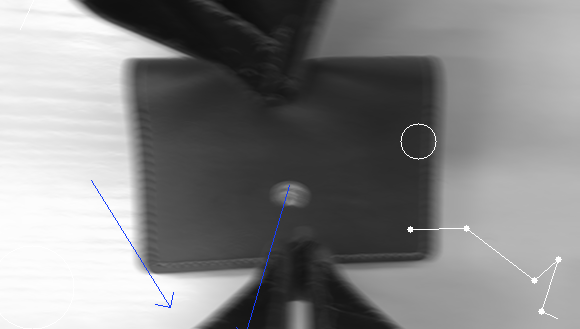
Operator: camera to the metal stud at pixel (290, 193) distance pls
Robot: 16.9 cm
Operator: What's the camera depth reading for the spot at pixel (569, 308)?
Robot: 19.9 cm
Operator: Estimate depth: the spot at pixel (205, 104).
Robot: 16.5 cm
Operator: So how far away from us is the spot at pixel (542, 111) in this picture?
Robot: 19.6 cm
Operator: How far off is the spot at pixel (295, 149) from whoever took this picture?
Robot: 16.8 cm
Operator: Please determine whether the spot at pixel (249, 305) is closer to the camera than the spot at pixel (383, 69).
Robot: Yep
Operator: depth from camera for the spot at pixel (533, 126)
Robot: 19.5 cm
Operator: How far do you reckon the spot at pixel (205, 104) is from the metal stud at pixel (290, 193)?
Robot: 4.1 cm
